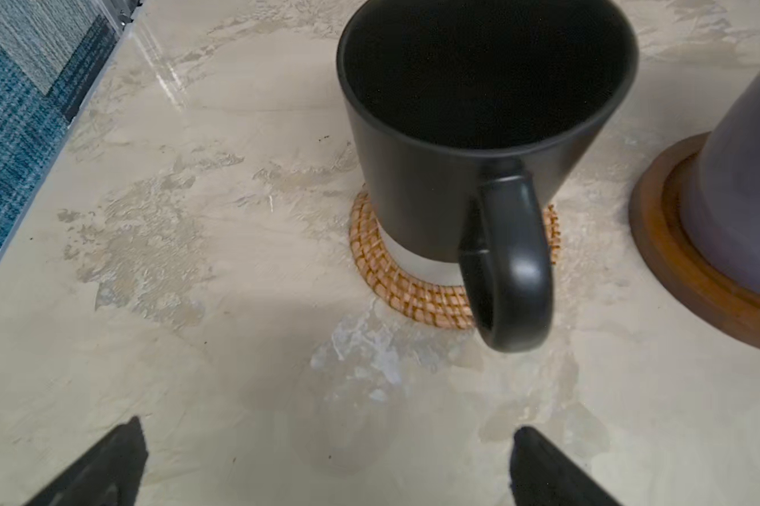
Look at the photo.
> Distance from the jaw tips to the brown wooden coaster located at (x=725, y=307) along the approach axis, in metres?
About 0.064 metres, forward only.
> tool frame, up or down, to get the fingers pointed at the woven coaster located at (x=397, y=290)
Move the gripper down.
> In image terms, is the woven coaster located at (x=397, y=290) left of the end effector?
no
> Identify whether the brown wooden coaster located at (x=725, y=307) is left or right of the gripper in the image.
I'm going with right.
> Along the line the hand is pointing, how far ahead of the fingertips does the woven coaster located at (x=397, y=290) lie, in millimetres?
Roughly 98 millimetres.
